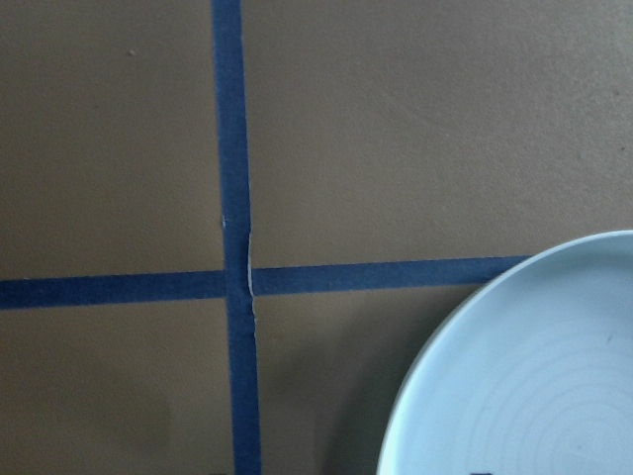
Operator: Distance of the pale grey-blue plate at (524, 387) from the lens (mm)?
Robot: 188 mm.
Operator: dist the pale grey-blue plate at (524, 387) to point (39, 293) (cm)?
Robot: 18.9 cm.
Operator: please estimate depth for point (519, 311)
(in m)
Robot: 0.183 m.
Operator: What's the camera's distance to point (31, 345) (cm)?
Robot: 16.8 cm.
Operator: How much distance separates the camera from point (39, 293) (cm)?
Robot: 16.7 cm.
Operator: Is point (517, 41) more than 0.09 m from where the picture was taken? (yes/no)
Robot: Yes.
